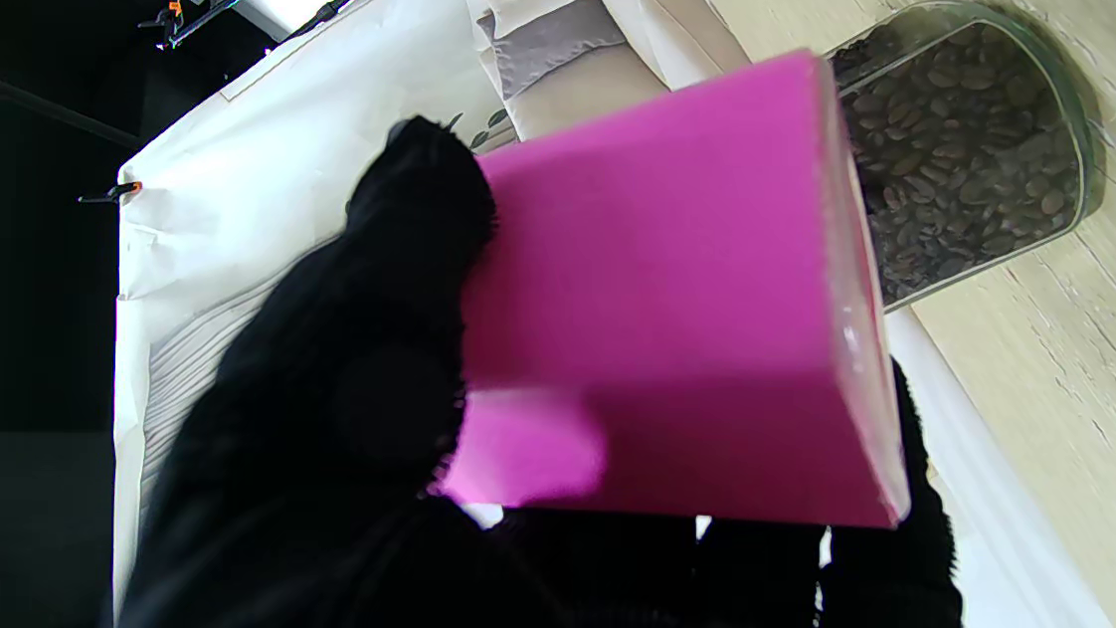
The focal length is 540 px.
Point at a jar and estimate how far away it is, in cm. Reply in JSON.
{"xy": [966, 121], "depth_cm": 19.0}
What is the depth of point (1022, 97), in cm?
18.4
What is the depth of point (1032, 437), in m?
0.392
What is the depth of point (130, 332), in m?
0.967
